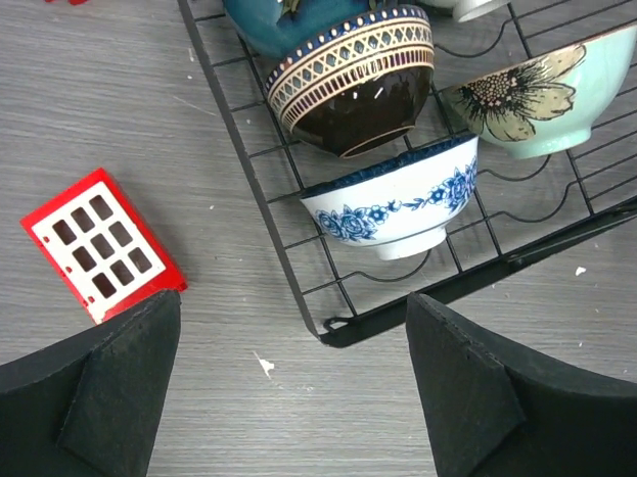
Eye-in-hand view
fingertip advance needed to reach the red block at (103, 246) = 0.107 m.
the red block at (103, 246) L/R of the gripper = Left.
